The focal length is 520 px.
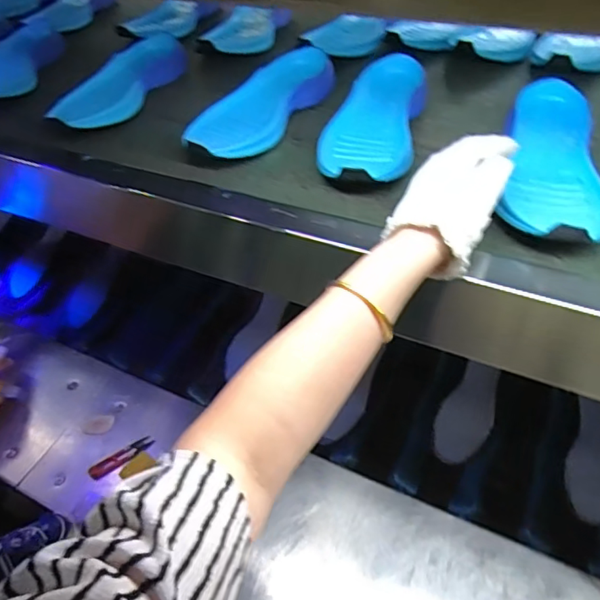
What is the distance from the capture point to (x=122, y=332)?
3.720 feet

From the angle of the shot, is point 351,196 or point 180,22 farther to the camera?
point 180,22

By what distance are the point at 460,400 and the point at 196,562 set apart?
0.681m

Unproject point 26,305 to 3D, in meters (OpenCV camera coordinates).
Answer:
(-0.618, 0.013, 1.184)

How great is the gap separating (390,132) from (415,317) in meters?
0.473

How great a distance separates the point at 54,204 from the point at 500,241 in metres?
0.895

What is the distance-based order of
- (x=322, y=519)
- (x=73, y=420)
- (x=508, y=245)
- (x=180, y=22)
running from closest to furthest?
(x=508, y=245)
(x=322, y=519)
(x=73, y=420)
(x=180, y=22)

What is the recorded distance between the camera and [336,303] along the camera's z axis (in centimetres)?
37.2

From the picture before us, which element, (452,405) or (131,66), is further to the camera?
(452,405)

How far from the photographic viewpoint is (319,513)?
733 millimetres

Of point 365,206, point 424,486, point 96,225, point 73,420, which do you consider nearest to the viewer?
point 365,206

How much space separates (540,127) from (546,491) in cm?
53.3

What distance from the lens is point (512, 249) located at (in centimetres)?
46.8

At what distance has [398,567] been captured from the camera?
67.5 centimetres

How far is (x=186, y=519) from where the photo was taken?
25.7 centimetres

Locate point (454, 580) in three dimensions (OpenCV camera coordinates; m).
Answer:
(0.193, 0.352, 0.658)

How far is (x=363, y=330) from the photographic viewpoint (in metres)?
0.369

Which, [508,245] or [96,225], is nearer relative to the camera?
[508,245]

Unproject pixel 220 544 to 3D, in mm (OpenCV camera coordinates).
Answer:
(-39, 119, 256)

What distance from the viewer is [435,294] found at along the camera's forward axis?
3.184 ft

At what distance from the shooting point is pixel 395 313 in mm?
404

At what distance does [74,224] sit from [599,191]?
0.951 metres

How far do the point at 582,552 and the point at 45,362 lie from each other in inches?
36.55
